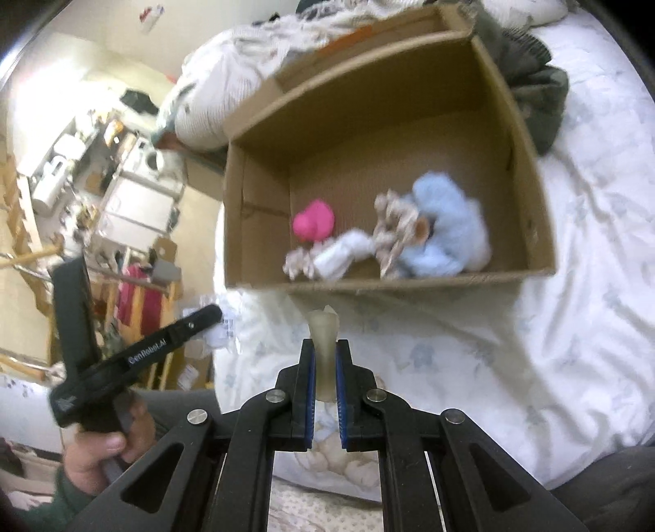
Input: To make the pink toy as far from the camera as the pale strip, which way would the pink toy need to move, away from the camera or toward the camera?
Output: Toward the camera.
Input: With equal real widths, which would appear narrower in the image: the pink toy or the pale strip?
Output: The pink toy.
